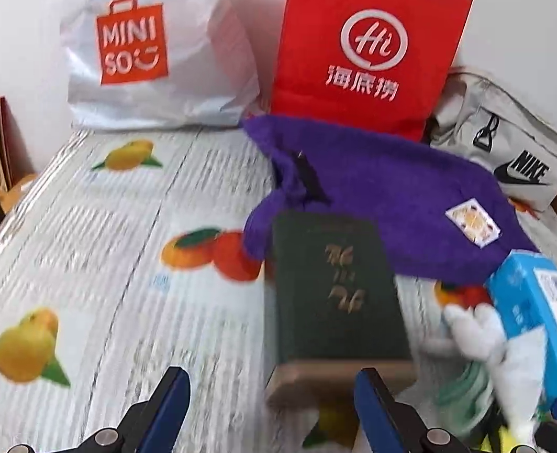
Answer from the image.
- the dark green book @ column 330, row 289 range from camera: 177mm
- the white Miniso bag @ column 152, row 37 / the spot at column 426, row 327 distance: 381mm
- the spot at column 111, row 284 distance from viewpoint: 221mm
